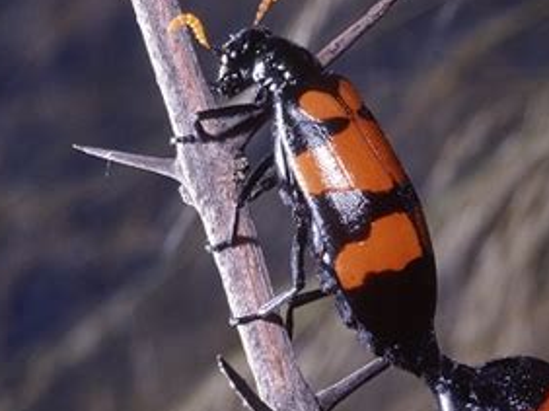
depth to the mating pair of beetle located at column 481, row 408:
140 mm
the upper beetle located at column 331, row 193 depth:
141 mm
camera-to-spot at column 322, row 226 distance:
140 mm
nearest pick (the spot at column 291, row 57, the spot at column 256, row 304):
The spot at column 256, row 304
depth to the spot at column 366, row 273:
135 mm
